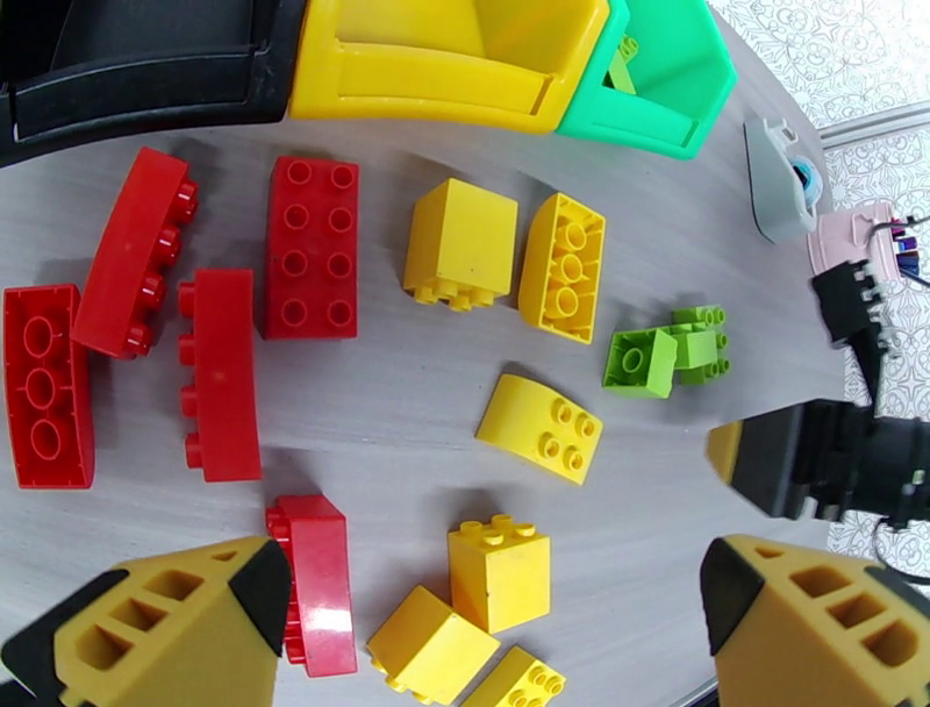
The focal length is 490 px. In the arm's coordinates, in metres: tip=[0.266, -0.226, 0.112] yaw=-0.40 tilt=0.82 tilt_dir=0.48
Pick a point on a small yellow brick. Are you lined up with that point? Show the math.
Small yellow brick: pixel (428, 651)
Where the gripper would land if lowered straight down: (332, 495)
Offset right in the picture: about 0.024 m
Offset up in the picture: about -0.060 m
Picture right, in the arm's axes = (cos(yaw), sin(yaw)) = (cos(-0.40), sin(-0.40)) = (0.921, -0.389)
Picture up, in the arm's axes = (-sin(yaw), cos(yaw)) = (0.389, 0.921)
Move = offset right * picture right + offset up * picture up = 0.024 * (0.921, -0.389) + (-0.060) * (0.389, 0.921) = (-0.001, -0.065) m
New position = tip + move = (0.266, -0.226) + (-0.001, -0.065) = (0.265, -0.291) m
Distance to move = sqrt((-0.001)^2 + (-0.065)^2) = 0.065 m
Lined up (within 0.02 m)? 0.065 >= 0.02, so no
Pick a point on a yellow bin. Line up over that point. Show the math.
Yellow bin: pixel (486, 62)
Where the gripper would land if lowered straight down: (332, 495)
Offset right in the picture: about 0.034 m
Offset up in the picture: about 0.167 m
Picture right, in the arm's axes = (cos(yaw), sin(yaw)) = (cos(-0.40), sin(-0.40)) = (0.921, -0.389)
Picture up, in the arm's axes = (-sin(yaw), cos(yaw)) = (0.389, 0.921)
Move = offset right * picture right + offset up * picture up = 0.034 * (0.921, -0.389) + 0.167 * (0.389, 0.921) = (0.096, 0.141) m
New position = tip + move = (0.266, -0.226) + (0.096, 0.141) = (0.362, -0.085) m
Distance to move = sqrt(0.096^2 + 0.141^2) = 0.171 m
Lined up before the move (within 0.02 m)? 0.171 >= 0.02, so no
